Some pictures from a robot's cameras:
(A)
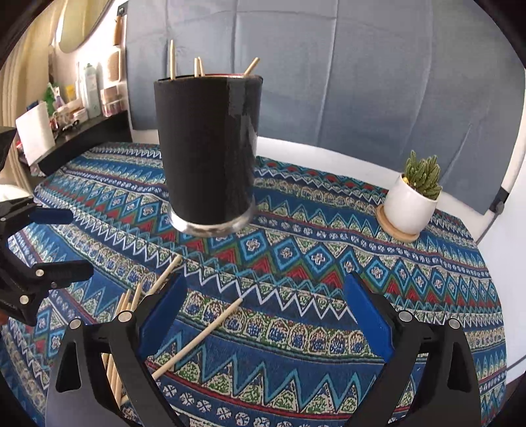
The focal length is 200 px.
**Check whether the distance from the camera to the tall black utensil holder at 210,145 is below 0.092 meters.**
nope

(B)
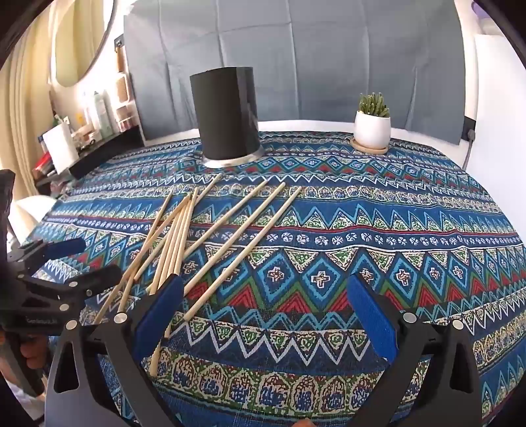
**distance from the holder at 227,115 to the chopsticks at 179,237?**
0.197 meters

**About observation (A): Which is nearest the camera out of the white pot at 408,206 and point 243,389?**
point 243,389

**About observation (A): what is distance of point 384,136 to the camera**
0.354 meters

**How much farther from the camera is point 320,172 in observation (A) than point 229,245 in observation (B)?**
0.167 meters

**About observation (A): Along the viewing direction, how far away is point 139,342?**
0.056 meters

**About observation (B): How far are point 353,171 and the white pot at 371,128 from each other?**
0.122 meters

